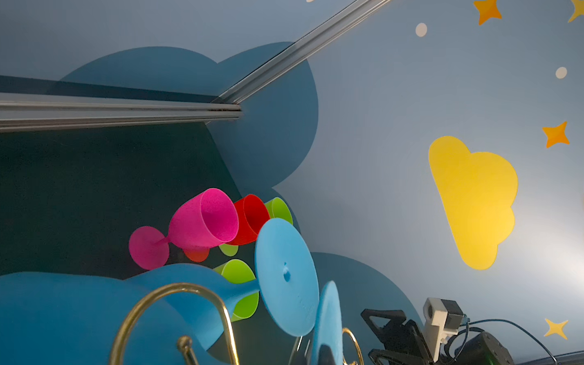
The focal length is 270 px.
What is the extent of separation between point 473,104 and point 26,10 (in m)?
0.751

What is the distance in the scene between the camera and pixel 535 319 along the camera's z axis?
686 mm

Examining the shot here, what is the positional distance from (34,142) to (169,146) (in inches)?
9.49

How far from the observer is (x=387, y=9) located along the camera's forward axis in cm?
64.1

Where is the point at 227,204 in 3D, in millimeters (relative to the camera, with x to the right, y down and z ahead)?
(-106, 37, 464)

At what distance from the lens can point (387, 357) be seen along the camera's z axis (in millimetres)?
392

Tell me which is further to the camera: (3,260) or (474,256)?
(474,256)

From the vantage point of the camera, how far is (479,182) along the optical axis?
66.0cm

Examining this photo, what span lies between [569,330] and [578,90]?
0.574 metres

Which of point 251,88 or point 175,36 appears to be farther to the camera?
point 251,88

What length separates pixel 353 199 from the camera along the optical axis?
767 mm

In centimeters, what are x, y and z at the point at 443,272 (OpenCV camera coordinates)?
(42.7, 23.8, 73.4)

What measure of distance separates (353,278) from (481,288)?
0.352 metres

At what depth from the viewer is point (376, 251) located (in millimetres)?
781

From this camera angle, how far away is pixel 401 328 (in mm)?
469

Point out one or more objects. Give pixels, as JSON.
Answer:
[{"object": "gold curl", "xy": [183, 288]}]

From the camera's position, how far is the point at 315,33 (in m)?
0.678

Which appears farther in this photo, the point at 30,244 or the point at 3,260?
the point at 30,244
